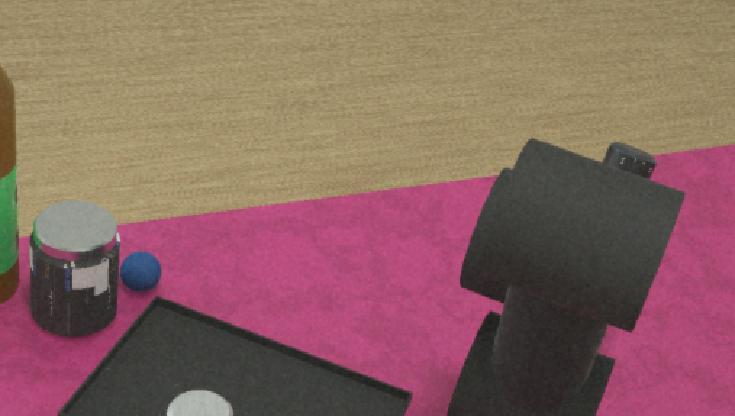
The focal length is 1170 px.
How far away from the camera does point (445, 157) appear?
2825 mm

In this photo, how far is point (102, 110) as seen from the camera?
2744 mm

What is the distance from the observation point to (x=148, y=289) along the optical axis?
1220 mm

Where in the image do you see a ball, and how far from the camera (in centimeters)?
[141,271], 120.7 centimeters

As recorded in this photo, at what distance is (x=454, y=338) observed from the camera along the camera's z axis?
1.25 meters

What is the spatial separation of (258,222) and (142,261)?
0.616 feet

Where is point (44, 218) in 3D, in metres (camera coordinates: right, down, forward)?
(-0.310, 0.010, 1.126)

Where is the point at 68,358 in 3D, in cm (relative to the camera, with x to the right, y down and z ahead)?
(-29.1, 14.7, 114.2)

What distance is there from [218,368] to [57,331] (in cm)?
16.2

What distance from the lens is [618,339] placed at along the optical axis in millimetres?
1297

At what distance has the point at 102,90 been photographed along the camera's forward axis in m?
2.81

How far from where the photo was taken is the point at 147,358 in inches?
45.45

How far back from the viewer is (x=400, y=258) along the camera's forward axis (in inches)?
53.13
